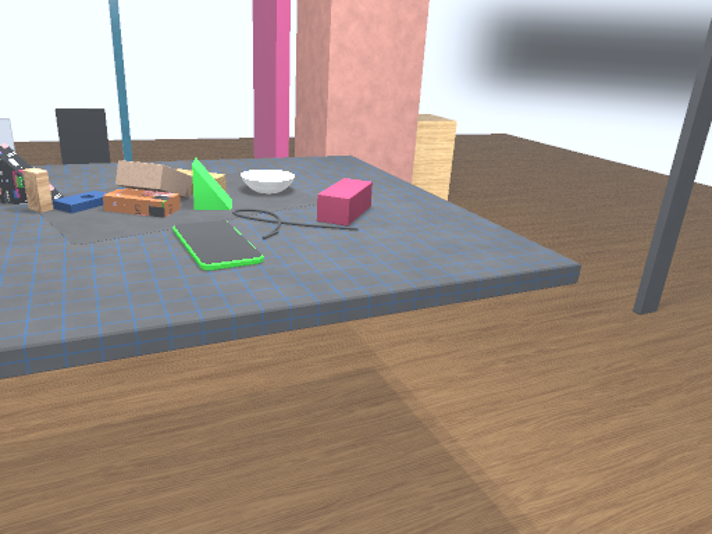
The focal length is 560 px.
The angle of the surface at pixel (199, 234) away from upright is 90 deg.
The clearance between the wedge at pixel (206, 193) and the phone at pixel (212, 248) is 3.0 inches.
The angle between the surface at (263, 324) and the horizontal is 90 deg.
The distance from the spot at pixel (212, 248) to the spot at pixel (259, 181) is 11.0 inches.
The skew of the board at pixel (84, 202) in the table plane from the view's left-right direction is 63 deg.
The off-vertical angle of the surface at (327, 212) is 0 deg.
